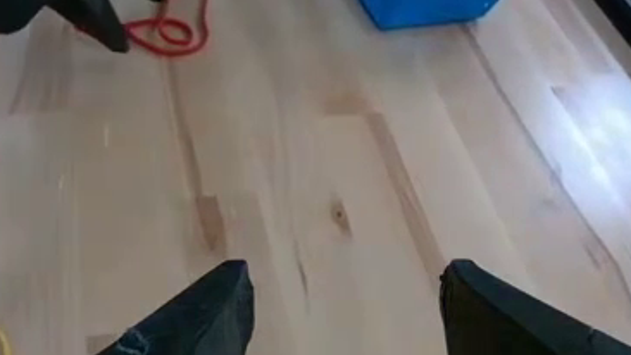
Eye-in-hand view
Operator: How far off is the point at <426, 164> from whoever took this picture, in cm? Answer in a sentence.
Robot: The range from the camera to the point at <426, 164> is 32.7 centimeters.
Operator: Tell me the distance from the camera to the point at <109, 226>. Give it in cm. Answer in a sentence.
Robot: As far as I can tell, the point at <109, 226> is 26.4 centimeters from the camera.
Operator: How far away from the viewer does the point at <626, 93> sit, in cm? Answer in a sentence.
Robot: The camera sees the point at <626, 93> at a depth of 40.5 centimeters.
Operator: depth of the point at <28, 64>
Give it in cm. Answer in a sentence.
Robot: Looking through the camera, the point at <28, 64> is about 31.2 centimeters away.
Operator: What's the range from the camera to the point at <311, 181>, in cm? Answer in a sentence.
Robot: The distance between the lens and the point at <311, 181> is 30.3 centimeters.
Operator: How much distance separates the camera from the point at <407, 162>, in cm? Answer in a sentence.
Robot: From the lens, the point at <407, 162> is about 32.5 centimeters away.
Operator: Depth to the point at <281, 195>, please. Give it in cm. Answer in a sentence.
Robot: From the lens, the point at <281, 195> is about 29.5 centimeters away.
